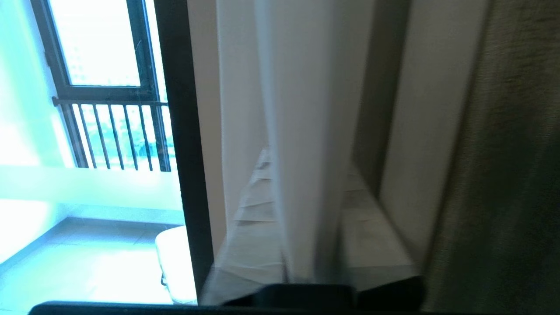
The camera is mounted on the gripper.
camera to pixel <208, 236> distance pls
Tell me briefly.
I'd say 18.6 inches.
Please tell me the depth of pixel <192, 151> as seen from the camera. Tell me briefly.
I'd say 17.1 inches.
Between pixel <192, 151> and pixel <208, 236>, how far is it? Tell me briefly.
~5.8 inches
